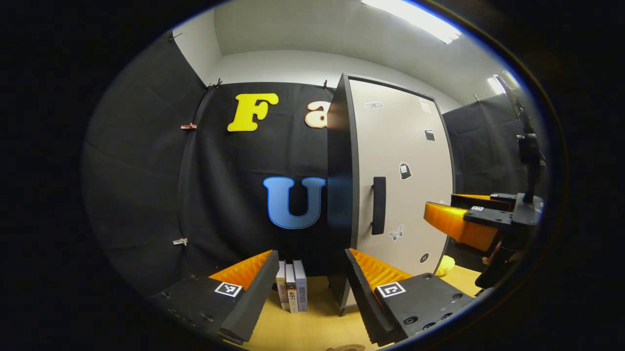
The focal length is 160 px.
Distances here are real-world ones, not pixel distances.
**Question:** Between point 315,229 and point 247,103, how far is it?
**Answer:** 36.5 inches

**Question:** In the actual world, point 373,272 is how far from point 336,146?
**Answer:** 18.5 inches

**Question:** Distance of point 247,103 from the lens?
**Answer:** 31.4 inches

**Question:** Give the 3D distance separating point 310,159 and point 240,204.
**Answer:** 18.0 inches

